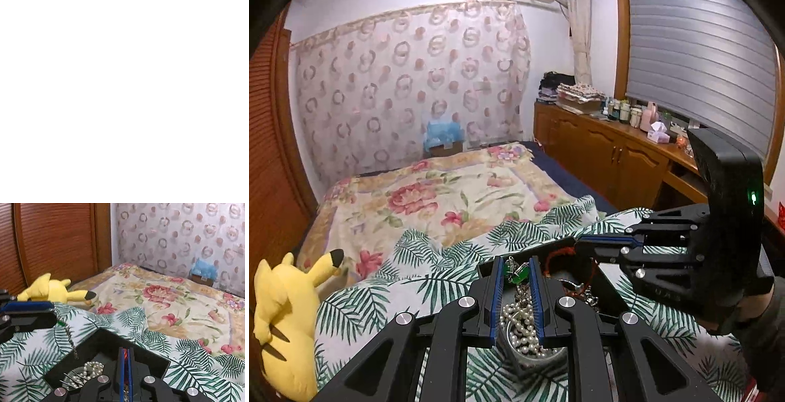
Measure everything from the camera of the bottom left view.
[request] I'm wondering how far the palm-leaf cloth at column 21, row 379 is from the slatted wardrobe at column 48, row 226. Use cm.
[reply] 99.1 centimetres or so.
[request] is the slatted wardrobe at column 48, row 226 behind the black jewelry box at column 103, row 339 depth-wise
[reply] yes
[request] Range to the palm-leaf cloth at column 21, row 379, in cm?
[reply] 18.5 centimetres.
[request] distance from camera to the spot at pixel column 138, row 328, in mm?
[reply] The spot at pixel column 138, row 328 sits about 612 millimetres away.
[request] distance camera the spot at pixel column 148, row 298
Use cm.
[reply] Roughly 96.3 centimetres from the viewpoint.
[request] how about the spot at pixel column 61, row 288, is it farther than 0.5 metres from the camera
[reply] yes
